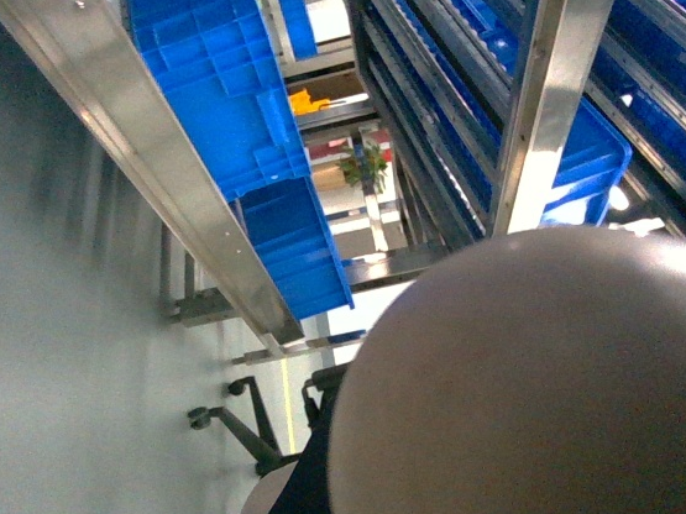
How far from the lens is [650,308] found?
0.07m

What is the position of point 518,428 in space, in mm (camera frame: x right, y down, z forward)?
(22, 22, 62)

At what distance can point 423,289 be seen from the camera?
8.0cm

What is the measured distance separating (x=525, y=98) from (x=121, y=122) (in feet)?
1.82

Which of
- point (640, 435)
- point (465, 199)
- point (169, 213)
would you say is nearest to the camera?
point (640, 435)

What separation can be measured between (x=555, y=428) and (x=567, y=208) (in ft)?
3.45

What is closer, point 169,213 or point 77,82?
point 77,82

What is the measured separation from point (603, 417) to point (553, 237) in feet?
0.09

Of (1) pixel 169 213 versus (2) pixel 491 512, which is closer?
(2) pixel 491 512

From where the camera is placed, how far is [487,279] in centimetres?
7.4

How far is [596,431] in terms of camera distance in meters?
0.06

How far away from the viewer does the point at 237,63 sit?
65.3 cm

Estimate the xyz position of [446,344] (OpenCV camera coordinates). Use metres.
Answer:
(0.015, 0.012, 0.070)

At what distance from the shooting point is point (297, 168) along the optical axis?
2.733 feet

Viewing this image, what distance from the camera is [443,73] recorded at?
1.15m

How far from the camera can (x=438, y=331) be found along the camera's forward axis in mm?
72

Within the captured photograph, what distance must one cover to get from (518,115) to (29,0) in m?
0.63

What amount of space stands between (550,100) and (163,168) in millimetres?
566

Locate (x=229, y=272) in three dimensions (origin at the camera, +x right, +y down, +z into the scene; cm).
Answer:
(-22.3, 3.1, 97.9)

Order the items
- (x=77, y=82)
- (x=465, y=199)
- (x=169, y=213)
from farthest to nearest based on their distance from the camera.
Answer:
(x=465, y=199) > (x=169, y=213) > (x=77, y=82)

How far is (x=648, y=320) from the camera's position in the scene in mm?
65

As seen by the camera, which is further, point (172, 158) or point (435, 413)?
point (172, 158)

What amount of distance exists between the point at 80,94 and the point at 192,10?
0.556 feet
